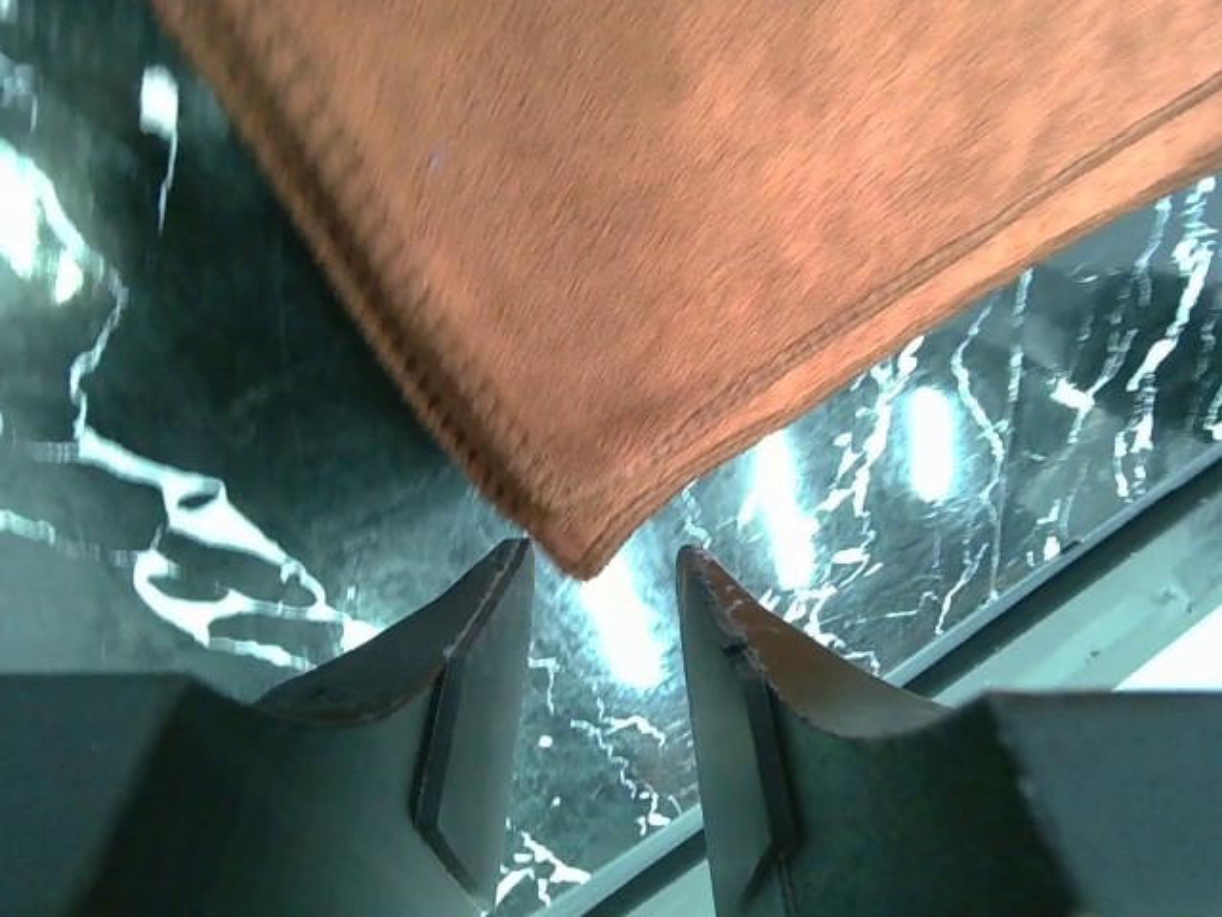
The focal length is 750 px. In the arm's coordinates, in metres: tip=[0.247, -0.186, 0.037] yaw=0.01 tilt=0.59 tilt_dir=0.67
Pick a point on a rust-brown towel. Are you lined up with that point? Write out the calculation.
Rust-brown towel: at (617, 230)
Spot straight below the gripper: (577, 530)
Gap right in the image ~ 0.013 m
Gap up in the image ~ 0.060 m
Image right, in the arm's axes = (cos(yaw), sin(yaw)) = (cos(0.01), sin(0.01)) = (1.000, 0.010)
Image up, in the arm's axes = (-sin(yaw), cos(yaw)) = (-0.010, 1.000)
Move = gap right * image right + gap up * image up = 0.013 * (1.000, 0.010) + 0.060 * (-0.010, 1.000) = (0.012, 0.060) m
New position = tip + move = (0.247, -0.186) + (0.012, 0.060) = (0.259, -0.126) m
Length of the move = sqrt(0.012**2 + 0.060**2) = 0.061 m
Lined up (within 0.02 m)? 0.061 >= 0.02, so no
